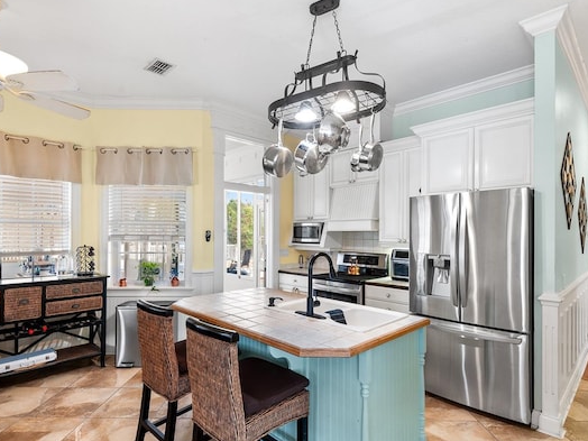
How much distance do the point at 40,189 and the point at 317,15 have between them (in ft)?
11.1

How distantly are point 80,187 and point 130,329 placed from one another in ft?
5.59

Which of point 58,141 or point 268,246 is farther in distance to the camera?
point 268,246

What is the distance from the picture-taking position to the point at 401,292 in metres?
3.63

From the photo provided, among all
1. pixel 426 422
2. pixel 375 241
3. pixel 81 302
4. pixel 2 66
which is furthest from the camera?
pixel 375 241

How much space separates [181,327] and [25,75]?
9.67ft

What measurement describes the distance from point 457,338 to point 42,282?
377 cm

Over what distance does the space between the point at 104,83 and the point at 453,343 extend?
412cm

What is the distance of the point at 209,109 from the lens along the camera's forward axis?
4280mm

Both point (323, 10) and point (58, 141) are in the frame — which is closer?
point (323, 10)

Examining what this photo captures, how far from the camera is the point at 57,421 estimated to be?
9.01 ft

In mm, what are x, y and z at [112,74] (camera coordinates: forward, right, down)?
(3539, -1752, -1409)

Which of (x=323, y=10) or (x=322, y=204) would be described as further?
(x=322, y=204)

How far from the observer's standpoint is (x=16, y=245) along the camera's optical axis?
376 centimetres

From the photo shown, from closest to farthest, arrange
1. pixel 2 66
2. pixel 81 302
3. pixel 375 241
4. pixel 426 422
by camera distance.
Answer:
pixel 2 66 → pixel 426 422 → pixel 81 302 → pixel 375 241

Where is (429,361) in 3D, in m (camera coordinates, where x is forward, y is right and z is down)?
(3.21, 1.17, 1.23)

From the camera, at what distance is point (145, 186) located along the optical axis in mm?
4281

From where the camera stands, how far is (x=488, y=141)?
124 inches

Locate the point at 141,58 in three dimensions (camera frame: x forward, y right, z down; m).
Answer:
(3.22, -1.34, -1.42)

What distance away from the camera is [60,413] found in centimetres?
286

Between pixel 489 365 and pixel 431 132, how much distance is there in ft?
6.81

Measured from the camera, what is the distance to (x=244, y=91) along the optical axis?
3964 mm

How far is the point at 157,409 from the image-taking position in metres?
2.98
